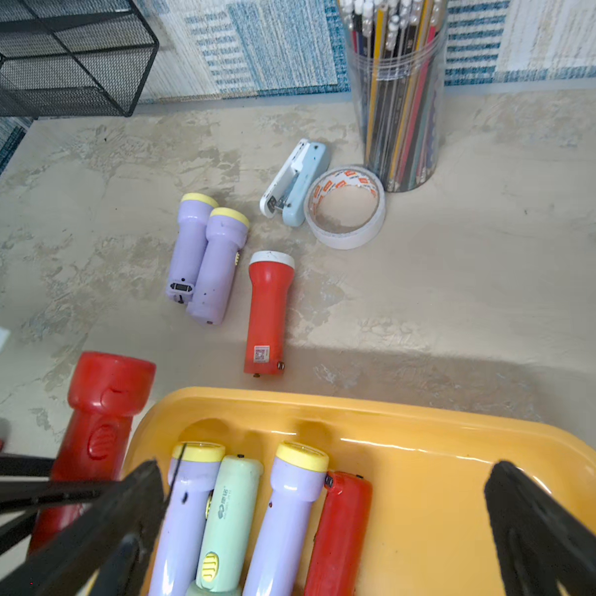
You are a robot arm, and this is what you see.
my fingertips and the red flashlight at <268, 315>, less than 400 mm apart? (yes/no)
Yes
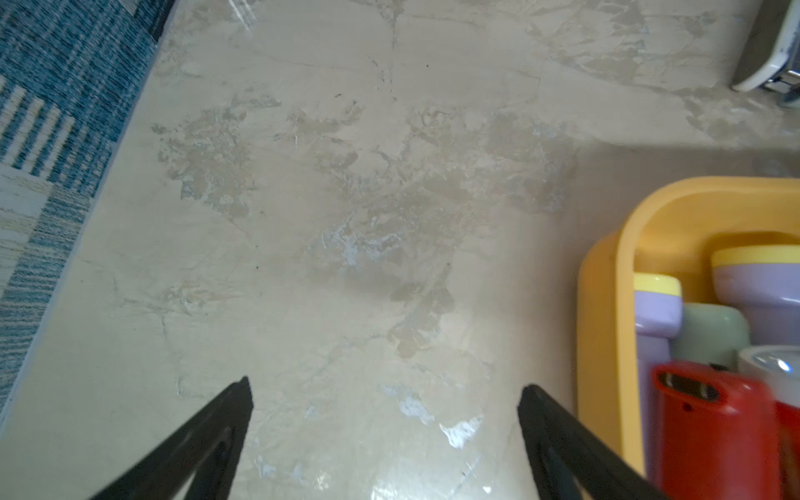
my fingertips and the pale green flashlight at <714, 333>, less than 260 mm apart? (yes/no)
Yes
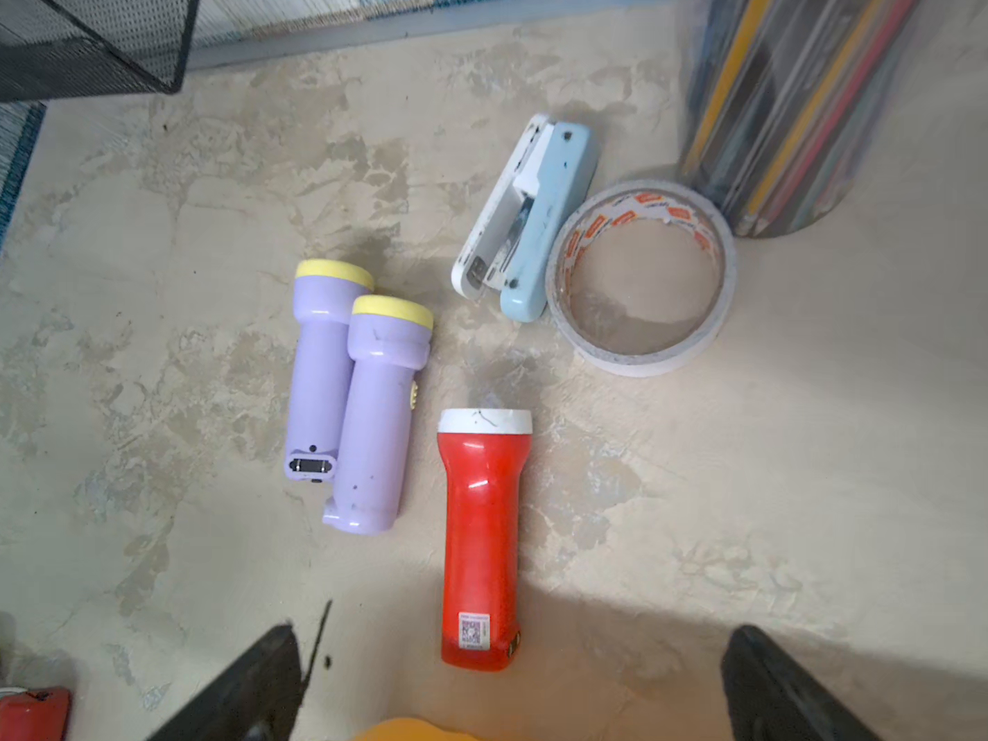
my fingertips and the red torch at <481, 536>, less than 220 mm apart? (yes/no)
Yes
